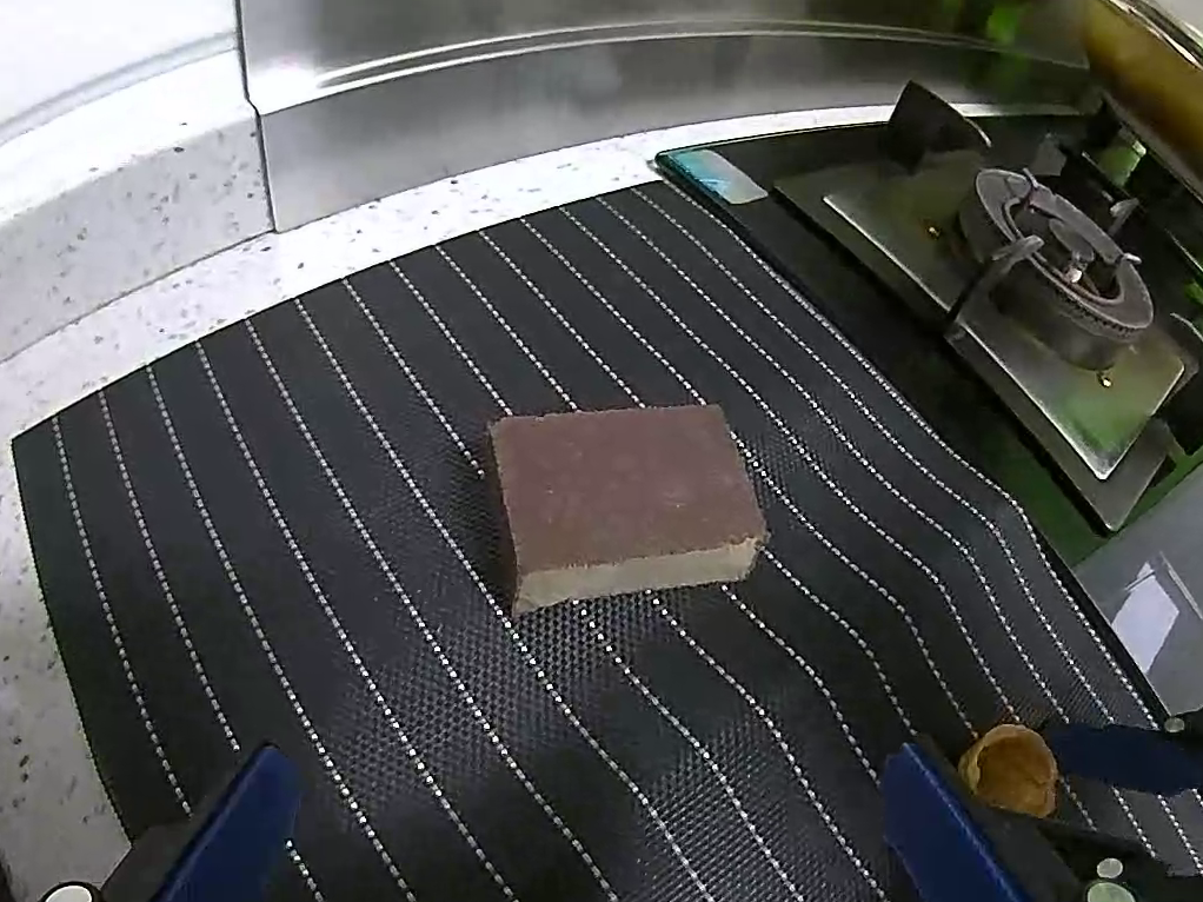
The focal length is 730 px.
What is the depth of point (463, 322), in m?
0.248
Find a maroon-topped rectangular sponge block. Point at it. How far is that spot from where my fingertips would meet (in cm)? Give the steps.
Where the fingertips would meet: at (586, 738), depth ≈ 13.1 cm
Maroon-topped rectangular sponge block: at (623, 505), depth ≈ 19.2 cm
Ahead = object depth - fingertip depth = 19.2 - 13.1 = 6.1 cm
Right of the fingertips ≈ 1.0 cm
Down from the fingertips ≈ -4.6 cm
Straight-line distance = sqrt(ahead^2 + right^2 + down^2) = sqrt(6.1^2 + 1.0^2 + (-4.6)^2) = 7.7 cm
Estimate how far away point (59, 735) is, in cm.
15.8
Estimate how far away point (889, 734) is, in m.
0.198
